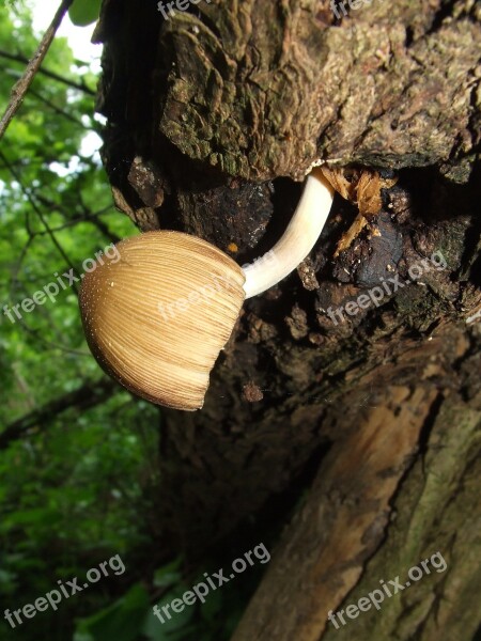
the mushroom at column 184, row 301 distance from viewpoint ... 0.122m
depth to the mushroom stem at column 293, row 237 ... 0.129m
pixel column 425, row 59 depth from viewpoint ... 0.107m
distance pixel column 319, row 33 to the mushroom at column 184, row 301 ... 0.048m
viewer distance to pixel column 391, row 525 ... 0.187m
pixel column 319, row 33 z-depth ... 0.103m
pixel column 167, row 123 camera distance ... 0.119m
